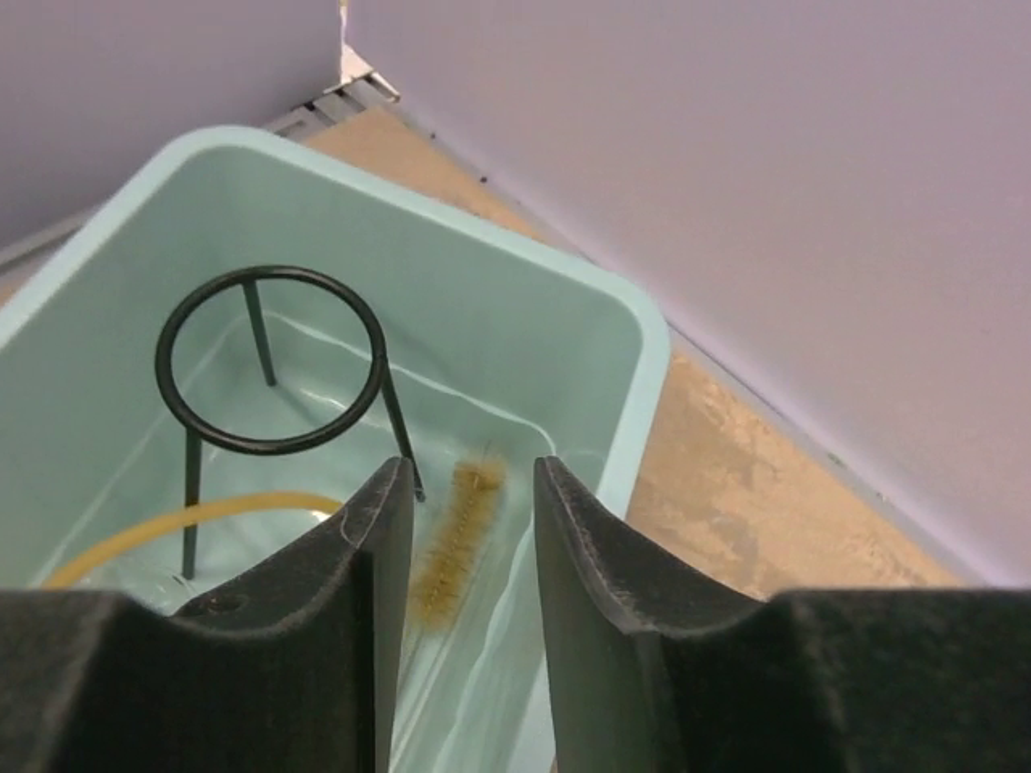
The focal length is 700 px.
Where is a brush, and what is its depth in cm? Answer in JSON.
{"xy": [459, 540], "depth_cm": 34.8}
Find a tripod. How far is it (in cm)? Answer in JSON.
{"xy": [268, 363], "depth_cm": 35.3}
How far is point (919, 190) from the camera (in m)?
0.321
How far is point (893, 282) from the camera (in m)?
0.355
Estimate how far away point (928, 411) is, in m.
0.382
